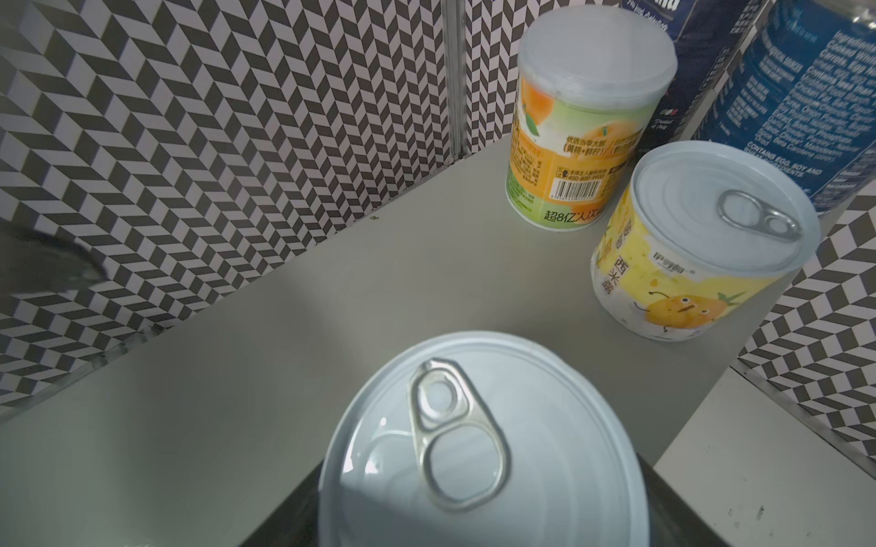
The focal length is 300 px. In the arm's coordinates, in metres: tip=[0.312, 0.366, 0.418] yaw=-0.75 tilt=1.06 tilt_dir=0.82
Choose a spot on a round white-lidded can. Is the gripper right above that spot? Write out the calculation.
Round white-lidded can: at (482, 449)
Going straight down, the gripper lands at: (469, 465)
Gap right in the picture ≈ 0.004 m
Gap up in the picture ≈ 0.001 m
Picture right, in the arm's axes = (cos(yaw), sin(yaw)) = (cos(-0.75), sin(-0.75)) = (0.732, -0.682)
Picture up, in the arm's axes = (-sin(yaw), cos(yaw)) = (0.682, 0.732)
Move = gap right × picture right + gap up × picture up = 0.004 × (0.732, -0.682) + 0.001 × (0.682, 0.732) = (0.004, -0.002) m
New position = tip + move = (0.312, 0.366) + (0.004, -0.002) = (0.316, 0.364) m
Length of the move = √(0.004² + (-0.002)²) = 0.004 m
Lined up (within 0.02 m)? 0.004 < 0.02, so yes
